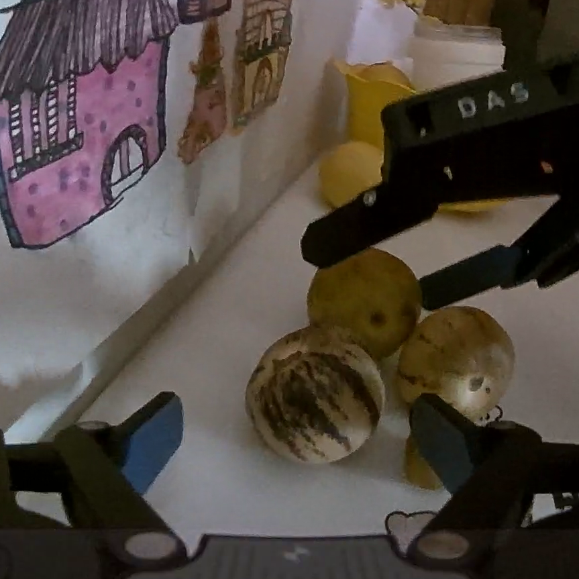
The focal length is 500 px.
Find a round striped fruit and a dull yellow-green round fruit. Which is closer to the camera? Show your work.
Round striped fruit: at (317, 392), depth ~ 15.0 cm
Dull yellow-green round fruit: at (458, 355), depth ~ 18.2 cm
Depths: 15.0 < 18.2
Closer to the camera: round striped fruit
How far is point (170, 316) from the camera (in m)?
0.230
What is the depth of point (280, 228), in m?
0.334
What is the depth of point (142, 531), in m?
0.061
